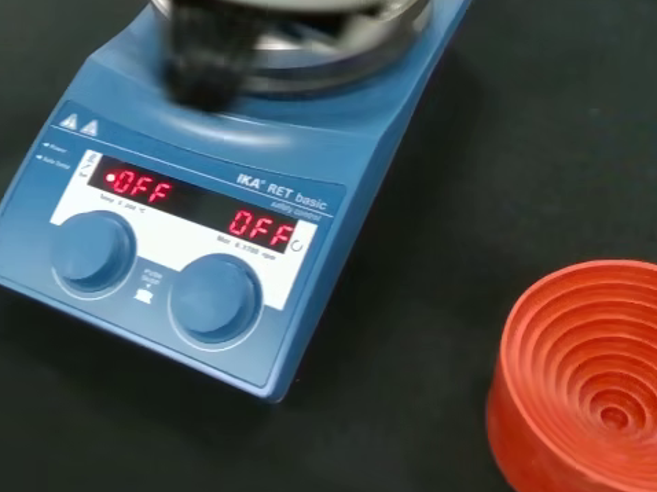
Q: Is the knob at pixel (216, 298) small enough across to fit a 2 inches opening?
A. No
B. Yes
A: B.
